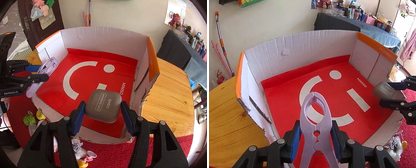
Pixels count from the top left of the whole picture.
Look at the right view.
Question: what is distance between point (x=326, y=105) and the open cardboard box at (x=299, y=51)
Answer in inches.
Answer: 5.3

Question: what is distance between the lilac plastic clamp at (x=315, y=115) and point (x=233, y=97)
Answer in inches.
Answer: 8.9

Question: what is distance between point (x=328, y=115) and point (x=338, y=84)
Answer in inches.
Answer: 5.5

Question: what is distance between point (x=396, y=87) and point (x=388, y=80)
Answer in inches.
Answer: 1.7

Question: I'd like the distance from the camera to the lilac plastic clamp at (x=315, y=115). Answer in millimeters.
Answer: 175

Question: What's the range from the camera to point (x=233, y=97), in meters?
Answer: 0.202

